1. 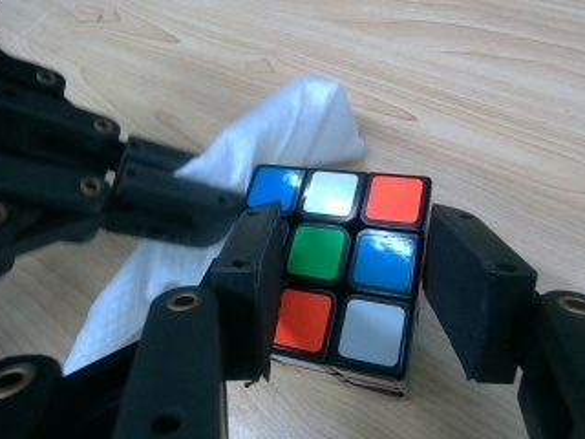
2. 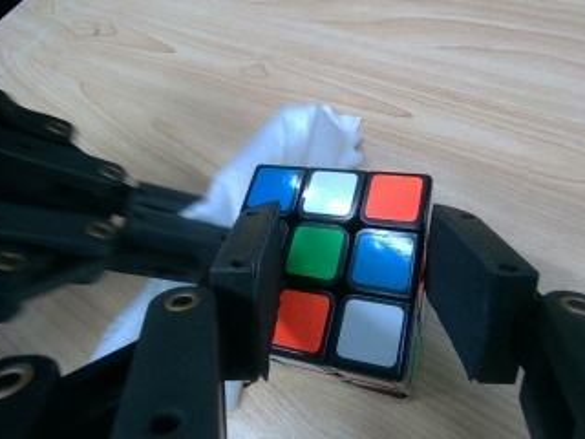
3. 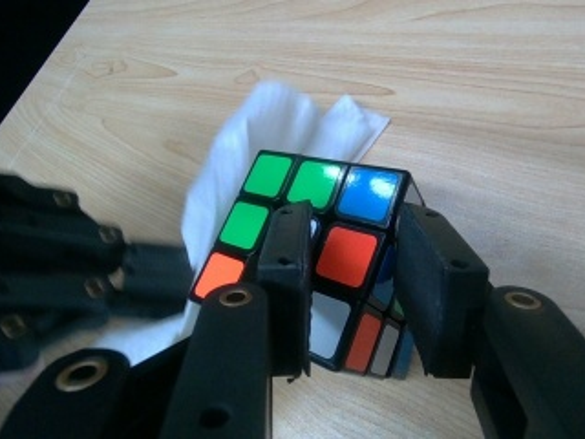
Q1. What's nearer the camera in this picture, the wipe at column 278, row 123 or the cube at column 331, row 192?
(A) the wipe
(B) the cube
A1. (B) the cube

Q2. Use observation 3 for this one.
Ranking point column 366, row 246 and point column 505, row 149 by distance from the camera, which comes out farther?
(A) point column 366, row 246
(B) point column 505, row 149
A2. (B) point column 505, row 149

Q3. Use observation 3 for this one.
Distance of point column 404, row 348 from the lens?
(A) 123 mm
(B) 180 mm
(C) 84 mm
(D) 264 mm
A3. (A) 123 mm

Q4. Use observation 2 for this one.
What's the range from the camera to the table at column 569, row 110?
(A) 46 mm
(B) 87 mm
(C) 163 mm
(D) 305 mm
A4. (C) 163 mm

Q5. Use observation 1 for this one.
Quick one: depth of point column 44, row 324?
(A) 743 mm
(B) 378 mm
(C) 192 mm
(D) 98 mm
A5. (C) 192 mm

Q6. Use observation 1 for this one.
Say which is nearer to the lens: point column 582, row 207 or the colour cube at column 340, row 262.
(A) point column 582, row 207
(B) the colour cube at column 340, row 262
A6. (B) the colour cube at column 340, row 262

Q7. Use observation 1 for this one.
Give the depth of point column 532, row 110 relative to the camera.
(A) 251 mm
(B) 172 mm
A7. (B) 172 mm

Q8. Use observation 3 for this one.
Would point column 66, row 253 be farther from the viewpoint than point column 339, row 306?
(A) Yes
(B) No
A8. (A) Yes

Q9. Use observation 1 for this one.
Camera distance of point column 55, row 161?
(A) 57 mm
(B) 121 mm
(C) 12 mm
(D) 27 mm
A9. (B) 121 mm

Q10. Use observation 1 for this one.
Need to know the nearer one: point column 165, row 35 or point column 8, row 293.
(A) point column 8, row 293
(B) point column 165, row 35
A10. (A) point column 8, row 293

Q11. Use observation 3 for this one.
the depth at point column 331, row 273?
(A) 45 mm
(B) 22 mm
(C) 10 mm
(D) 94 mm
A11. (D) 94 mm

